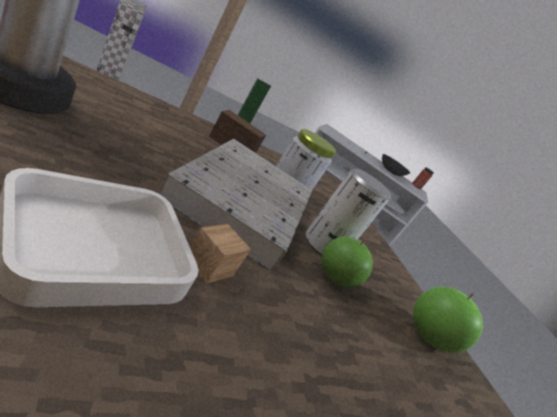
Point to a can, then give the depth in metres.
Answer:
(348, 209), 0.496 metres

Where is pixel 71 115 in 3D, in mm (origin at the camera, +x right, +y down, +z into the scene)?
(-262, -117, 475)

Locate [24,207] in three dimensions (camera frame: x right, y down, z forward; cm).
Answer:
(-21.0, -0.1, 30.9)

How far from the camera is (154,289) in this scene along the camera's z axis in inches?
11.52

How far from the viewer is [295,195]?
57.1 centimetres

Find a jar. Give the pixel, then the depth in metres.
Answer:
(306,158), 0.626 metres

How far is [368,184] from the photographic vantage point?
1.586 feet

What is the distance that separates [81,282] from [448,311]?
0.401 metres

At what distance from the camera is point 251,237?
424 millimetres

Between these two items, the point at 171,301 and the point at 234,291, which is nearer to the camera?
the point at 171,301

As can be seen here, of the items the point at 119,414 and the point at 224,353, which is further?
the point at 224,353

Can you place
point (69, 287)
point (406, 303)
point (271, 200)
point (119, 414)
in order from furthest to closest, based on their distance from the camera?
point (406, 303) > point (271, 200) > point (69, 287) > point (119, 414)

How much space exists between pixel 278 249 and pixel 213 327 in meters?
0.130

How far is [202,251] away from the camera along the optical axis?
357mm

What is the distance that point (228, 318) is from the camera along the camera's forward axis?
335 mm

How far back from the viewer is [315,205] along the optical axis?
679mm

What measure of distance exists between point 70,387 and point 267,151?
0.614 metres

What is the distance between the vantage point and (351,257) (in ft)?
1.492

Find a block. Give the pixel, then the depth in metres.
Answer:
[218,252], 0.346 metres

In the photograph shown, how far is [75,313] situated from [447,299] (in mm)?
407

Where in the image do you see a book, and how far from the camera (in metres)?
(240, 198), 0.462 metres
